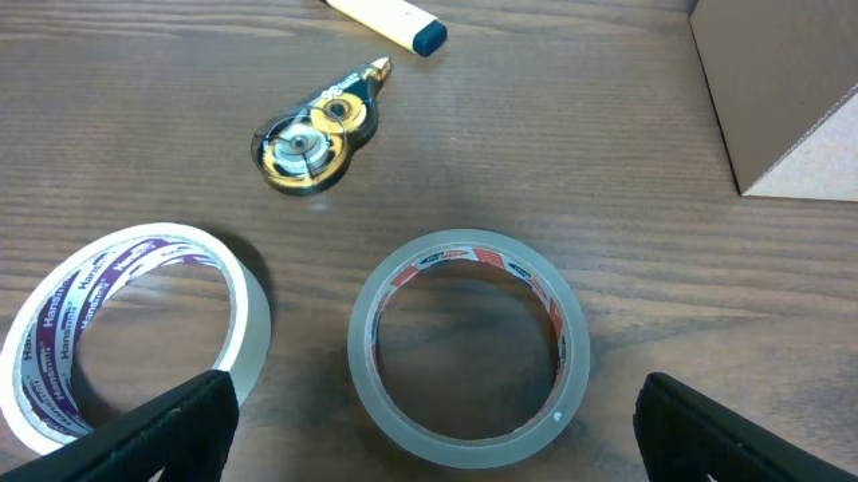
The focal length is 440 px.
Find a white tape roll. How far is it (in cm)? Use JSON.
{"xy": [472, 245], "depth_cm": 18.7}
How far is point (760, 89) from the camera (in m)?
0.20
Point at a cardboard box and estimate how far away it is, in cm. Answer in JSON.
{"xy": [775, 44], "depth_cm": 18.7}
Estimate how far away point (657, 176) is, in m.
0.22
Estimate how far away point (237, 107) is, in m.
0.25
